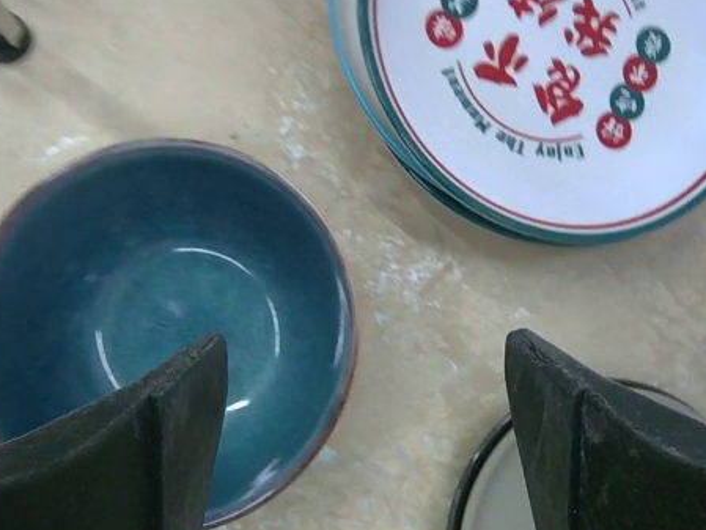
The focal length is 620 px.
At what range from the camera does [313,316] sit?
0.841ft

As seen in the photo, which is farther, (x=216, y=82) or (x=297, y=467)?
(x=216, y=82)

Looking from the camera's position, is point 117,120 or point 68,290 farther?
point 117,120

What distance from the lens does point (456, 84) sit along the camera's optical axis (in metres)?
0.28

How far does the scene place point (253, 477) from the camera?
0.739ft

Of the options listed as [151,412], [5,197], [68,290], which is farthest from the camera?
[5,197]

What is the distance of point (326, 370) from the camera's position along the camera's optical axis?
0.24 meters

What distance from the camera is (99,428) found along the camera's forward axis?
0.09m

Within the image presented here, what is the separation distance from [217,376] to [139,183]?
0.12 metres

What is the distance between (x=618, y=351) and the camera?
30.3 cm

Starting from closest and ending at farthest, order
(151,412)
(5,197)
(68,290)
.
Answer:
(151,412) → (68,290) → (5,197)

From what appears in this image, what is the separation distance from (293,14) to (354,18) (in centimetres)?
5.7

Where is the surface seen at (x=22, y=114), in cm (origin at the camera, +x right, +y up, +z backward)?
(-15.5, 7.1, -29.2)

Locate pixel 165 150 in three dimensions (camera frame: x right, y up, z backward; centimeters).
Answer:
(-6.9, 4.2, -23.0)

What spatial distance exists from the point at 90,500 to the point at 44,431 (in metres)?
0.02

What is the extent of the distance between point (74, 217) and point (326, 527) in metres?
0.17

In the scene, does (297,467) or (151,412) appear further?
(297,467)

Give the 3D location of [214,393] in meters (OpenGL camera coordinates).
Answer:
(-0.032, -0.029, -0.141)

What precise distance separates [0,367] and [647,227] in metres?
0.27

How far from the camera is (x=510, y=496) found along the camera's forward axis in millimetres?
271

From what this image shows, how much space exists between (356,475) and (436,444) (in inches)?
1.59

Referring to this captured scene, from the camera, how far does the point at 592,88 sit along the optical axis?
0.29 meters

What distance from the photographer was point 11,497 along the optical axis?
6.3cm
